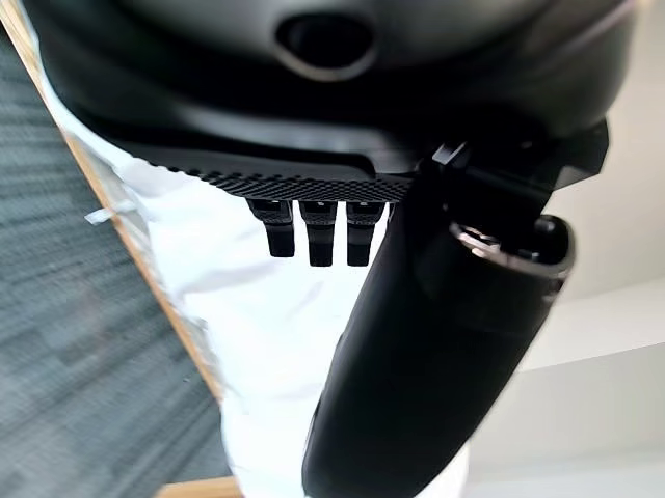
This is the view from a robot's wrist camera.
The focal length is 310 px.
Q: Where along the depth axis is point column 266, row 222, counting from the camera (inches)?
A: ~6.0 in
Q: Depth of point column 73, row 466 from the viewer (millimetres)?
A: ~597 mm
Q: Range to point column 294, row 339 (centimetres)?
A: ~42.5 cm
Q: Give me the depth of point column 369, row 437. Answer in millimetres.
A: ~73 mm
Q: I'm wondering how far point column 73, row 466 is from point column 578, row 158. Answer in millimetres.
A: ~888 mm
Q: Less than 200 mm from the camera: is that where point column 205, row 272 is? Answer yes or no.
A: No
